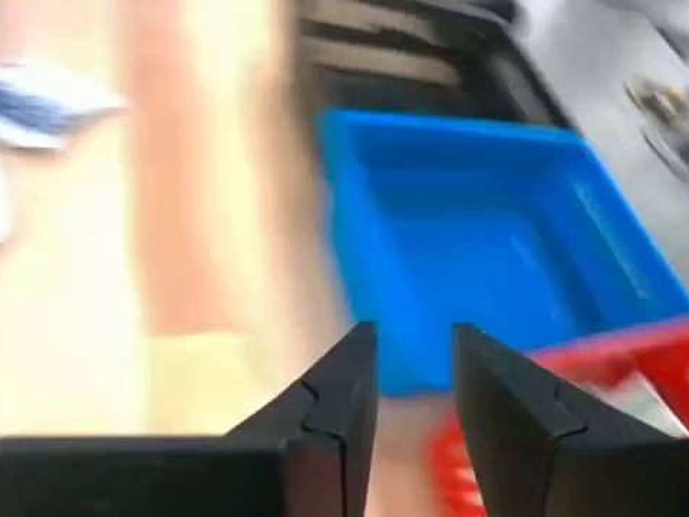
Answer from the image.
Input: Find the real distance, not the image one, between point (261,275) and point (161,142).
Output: 0.081 m.
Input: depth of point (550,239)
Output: 0.260 m.
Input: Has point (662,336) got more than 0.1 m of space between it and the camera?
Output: Yes.
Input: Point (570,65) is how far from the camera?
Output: 2.636 m.
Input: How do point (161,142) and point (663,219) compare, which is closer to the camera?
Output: Point (161,142).
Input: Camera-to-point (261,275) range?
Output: 0.204 m.
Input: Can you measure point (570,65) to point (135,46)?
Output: 2.957 m.
